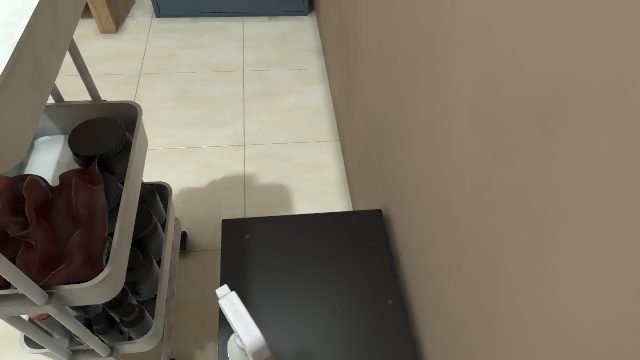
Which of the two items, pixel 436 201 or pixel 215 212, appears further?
pixel 215 212

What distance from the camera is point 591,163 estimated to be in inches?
13.06

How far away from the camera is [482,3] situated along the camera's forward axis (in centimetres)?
48.2

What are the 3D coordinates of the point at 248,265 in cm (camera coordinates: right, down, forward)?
(-14.2, 17.0, 84.7)

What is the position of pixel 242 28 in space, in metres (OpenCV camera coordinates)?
(-0.343, -0.671, 1.889)

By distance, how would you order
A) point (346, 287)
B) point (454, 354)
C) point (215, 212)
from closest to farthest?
point (454, 354), point (346, 287), point (215, 212)

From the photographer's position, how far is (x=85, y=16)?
1.88 metres

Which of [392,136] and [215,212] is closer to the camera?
[392,136]

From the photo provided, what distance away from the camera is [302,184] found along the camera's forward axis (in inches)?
54.61

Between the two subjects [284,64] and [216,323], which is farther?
[284,64]

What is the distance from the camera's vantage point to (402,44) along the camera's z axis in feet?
2.52

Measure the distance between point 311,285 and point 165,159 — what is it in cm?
81.7

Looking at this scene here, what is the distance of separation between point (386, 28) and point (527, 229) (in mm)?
570

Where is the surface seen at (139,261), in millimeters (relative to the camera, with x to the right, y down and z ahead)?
(-364, 164, 860)

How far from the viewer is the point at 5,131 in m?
0.40

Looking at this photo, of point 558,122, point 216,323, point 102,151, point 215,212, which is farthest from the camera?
point 215,212

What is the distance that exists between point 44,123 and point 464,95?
0.78 metres

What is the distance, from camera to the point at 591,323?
13.44 inches

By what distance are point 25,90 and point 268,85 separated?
1272 mm

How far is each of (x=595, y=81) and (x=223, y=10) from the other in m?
1.84

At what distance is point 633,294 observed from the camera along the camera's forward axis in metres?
0.30

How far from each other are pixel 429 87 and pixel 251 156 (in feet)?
2.92

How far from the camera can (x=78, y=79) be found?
5.346ft
